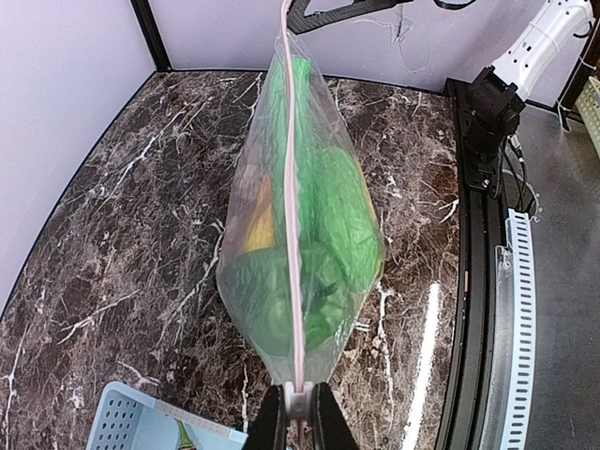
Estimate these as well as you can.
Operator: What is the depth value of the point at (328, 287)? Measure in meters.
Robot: 0.190m
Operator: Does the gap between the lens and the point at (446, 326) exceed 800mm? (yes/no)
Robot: No
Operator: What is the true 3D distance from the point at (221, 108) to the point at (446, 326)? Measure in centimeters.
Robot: 54.3cm
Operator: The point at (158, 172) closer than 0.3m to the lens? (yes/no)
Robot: No
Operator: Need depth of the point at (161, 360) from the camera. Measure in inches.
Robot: 14.3in
